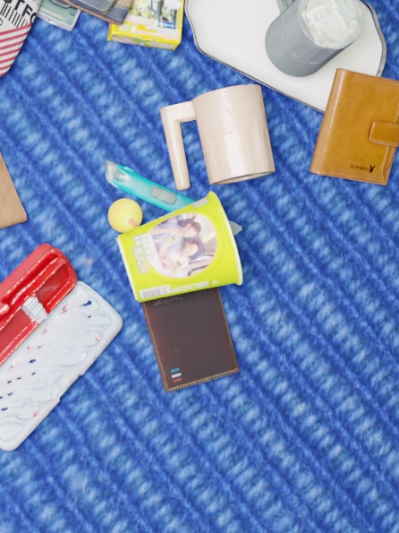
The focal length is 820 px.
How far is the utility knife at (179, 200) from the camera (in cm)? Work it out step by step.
Edge pixels: (104, 168), (238, 233)
Actual size across the view: about 17.9 cm
Size in pixels = sqrt((238 - 104)^2 + (233 - 168)^2) = 149 px
Distance from the camera = focal length * actual size / size in pixels = 820 * 17.9 / 149 = 98.5 cm
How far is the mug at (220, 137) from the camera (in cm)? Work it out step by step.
Edge pixels: (167, 146), (268, 126)
Actual size across the view: about 12.3 cm
Size in pixels = sqrt((268 - 167)^2 + (146 - 126)^2) = 103 px
Distance from the camera = focal length * actual size / size in pixels = 820 * 12.3 / 103 = 97.9 cm
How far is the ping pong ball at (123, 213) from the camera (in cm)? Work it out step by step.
Edge pixels: (107, 215), (143, 215)
Actual size across the view: about 4.2 cm
Size in pixels = 143 - 107 = 36 px
Distance from the camera = focal length * actual size / size in pixels = 820 * 4.2 / 36 = 95.7 cm
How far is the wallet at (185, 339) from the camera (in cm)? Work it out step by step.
Edge pixels: (179, 294), (203, 382)
Actual size across the view: about 10.7 cm
Size in pixels = sqrt((203 - 179)^2 + (382 - 294)^2) = 91 px
Distance from the camera = focal length * actual size / size in pixels = 820 * 10.7 / 91 = 96.4 cm
